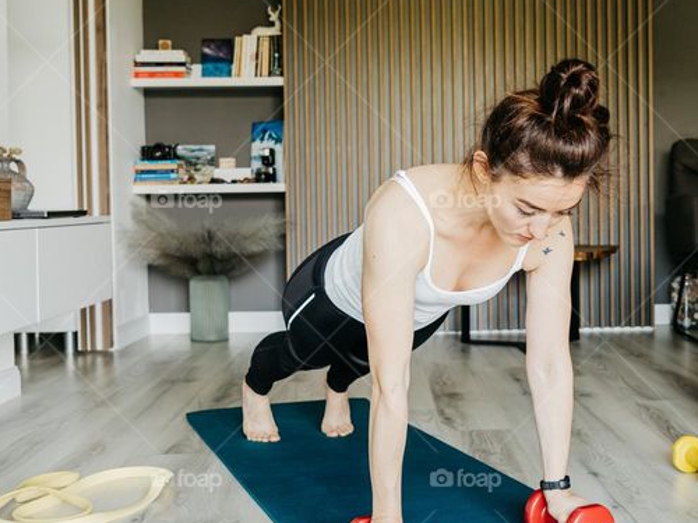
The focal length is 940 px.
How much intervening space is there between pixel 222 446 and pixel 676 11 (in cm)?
345

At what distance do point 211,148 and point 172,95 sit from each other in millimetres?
363

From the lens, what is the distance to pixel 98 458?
2491 millimetres

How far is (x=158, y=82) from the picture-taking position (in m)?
4.51

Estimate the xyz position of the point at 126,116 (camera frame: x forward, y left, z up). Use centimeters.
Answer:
(453, 104, 69)

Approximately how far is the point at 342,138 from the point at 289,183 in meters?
0.34

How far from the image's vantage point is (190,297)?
4.65 meters

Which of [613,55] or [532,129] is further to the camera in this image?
[613,55]

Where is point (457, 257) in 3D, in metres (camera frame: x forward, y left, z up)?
(1.70, -0.20, 0.01)

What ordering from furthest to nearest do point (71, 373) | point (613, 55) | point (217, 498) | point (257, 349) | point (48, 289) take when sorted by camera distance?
point (613, 55), point (71, 373), point (48, 289), point (257, 349), point (217, 498)

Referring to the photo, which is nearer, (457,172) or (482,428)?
(457,172)

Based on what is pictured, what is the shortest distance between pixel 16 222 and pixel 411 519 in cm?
164

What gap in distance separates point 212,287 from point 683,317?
2314mm

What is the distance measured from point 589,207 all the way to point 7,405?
9.07 ft

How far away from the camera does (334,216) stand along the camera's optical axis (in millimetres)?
4613

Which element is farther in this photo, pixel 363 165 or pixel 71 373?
pixel 363 165

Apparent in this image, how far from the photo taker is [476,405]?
301cm

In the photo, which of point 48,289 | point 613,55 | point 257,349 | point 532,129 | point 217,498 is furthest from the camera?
point 613,55

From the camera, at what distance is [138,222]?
4553mm

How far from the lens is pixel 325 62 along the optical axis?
4.54 metres

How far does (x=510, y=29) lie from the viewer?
14.8ft

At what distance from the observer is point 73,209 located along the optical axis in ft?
12.6

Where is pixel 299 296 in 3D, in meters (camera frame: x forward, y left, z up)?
(2.30, 0.12, -0.08)
